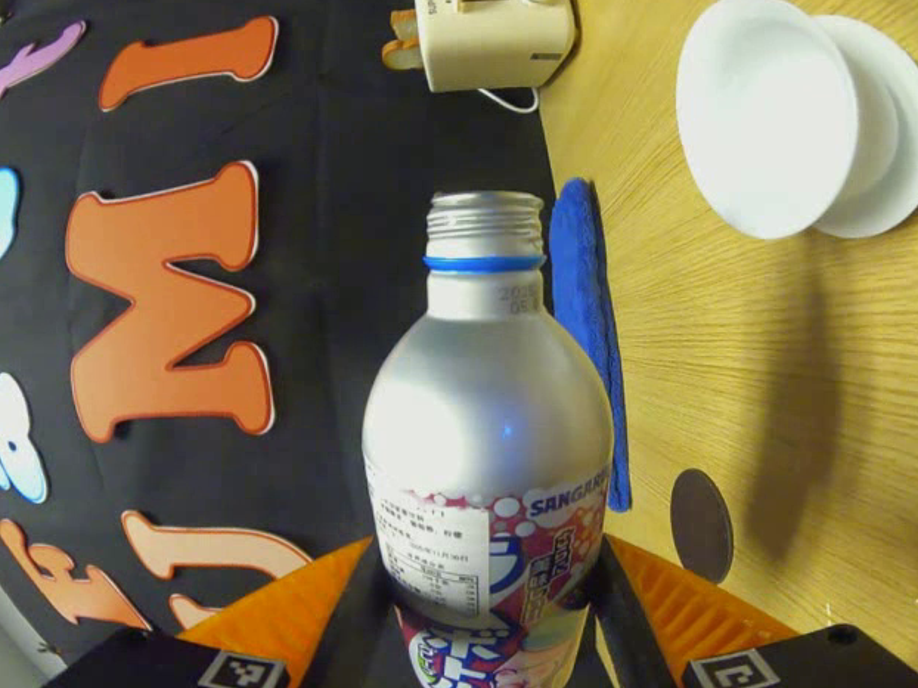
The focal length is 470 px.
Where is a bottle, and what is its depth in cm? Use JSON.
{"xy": [490, 414], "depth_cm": 9.3}
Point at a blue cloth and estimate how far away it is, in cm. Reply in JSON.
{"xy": [576, 239], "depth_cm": 46.2}
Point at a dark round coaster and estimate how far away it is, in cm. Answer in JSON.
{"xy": [700, 513], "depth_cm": 27.9}
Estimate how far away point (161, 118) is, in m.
0.497
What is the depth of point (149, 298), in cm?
51.6
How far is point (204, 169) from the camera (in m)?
0.515
